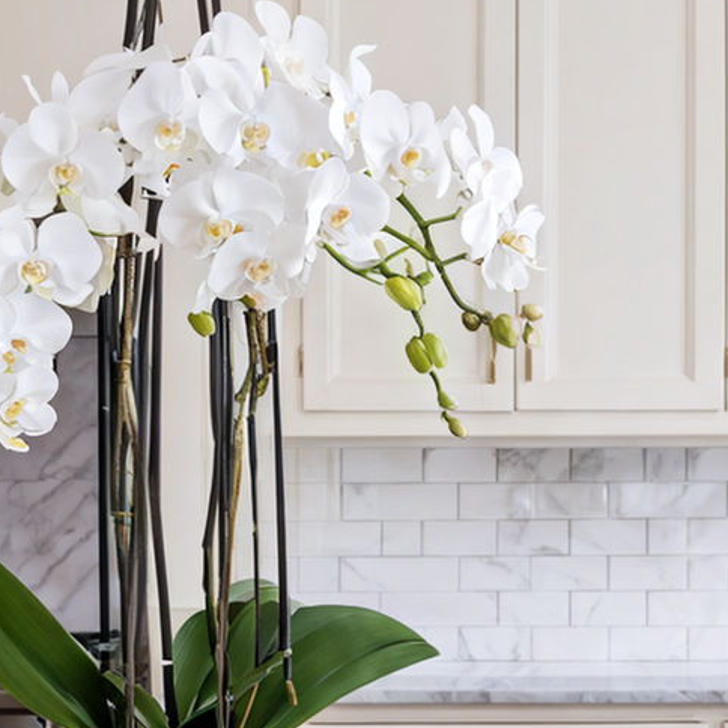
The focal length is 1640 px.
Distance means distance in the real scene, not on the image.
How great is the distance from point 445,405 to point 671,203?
2.20 m

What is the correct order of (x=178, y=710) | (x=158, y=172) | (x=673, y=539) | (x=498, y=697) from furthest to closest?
(x=673, y=539)
(x=498, y=697)
(x=178, y=710)
(x=158, y=172)

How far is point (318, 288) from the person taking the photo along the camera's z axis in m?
3.37

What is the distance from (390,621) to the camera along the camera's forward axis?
1449 mm

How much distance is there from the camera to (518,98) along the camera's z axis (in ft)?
11.1

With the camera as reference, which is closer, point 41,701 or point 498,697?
point 41,701

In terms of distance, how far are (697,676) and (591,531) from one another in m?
0.53

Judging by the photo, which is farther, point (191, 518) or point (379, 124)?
point (191, 518)

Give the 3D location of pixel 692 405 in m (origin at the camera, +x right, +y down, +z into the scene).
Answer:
(0.67, 0.08, 3.31)

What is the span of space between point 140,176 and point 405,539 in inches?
102

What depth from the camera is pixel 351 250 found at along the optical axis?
1.21 meters

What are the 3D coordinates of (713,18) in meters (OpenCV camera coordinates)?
(0.72, -0.71, 3.36)

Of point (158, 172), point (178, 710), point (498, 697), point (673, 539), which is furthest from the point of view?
point (673, 539)

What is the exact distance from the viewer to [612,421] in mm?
3341

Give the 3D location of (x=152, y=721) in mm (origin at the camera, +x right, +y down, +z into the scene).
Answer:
(-174, 295, 1358)

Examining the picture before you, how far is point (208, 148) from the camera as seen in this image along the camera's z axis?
119 centimetres

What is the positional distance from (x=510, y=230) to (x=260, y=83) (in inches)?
9.8

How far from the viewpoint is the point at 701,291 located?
3.33 meters

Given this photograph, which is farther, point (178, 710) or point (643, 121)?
point (643, 121)

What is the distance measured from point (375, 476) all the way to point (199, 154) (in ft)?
8.42

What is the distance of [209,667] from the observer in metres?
1.43

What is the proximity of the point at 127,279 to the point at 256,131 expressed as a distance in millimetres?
203

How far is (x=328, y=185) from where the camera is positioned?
45.9 inches
